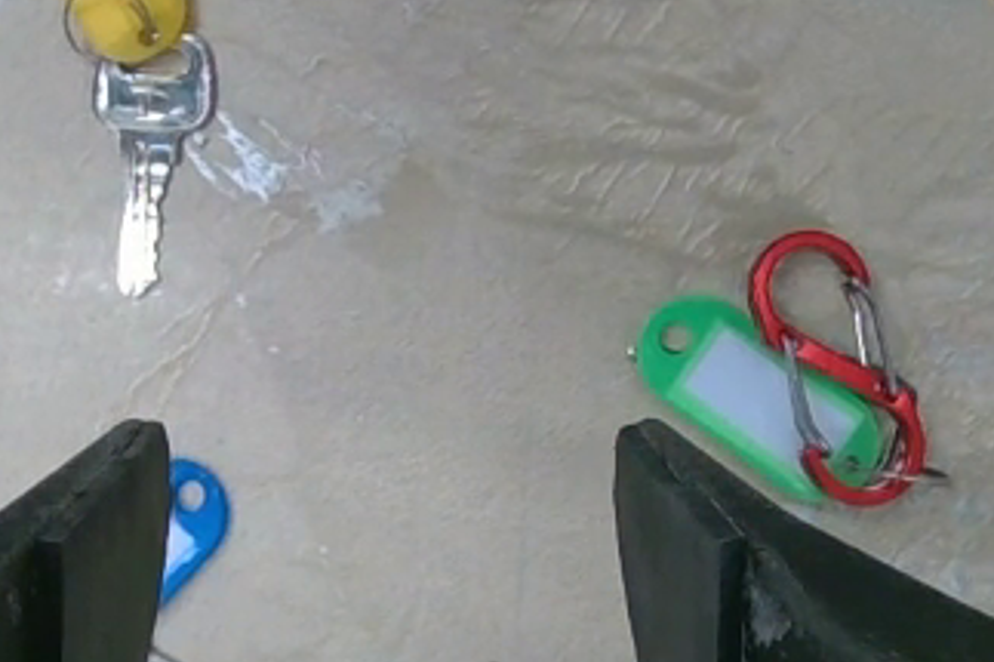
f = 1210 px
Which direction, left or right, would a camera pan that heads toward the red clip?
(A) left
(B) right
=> (B) right
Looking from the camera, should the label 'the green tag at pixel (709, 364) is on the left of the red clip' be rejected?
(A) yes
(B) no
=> (B) no
